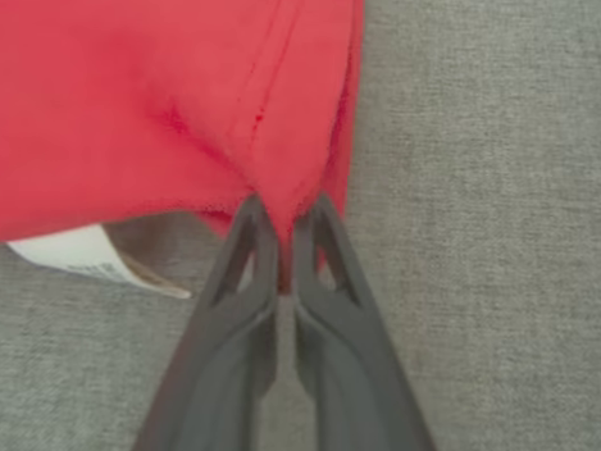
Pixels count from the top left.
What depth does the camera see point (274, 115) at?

5.7 inches

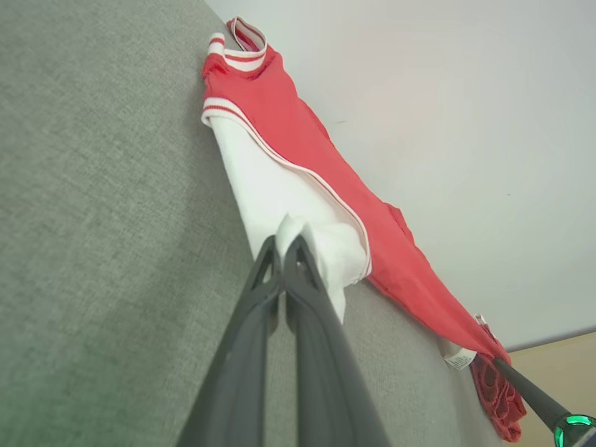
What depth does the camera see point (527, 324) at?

44.5 inches

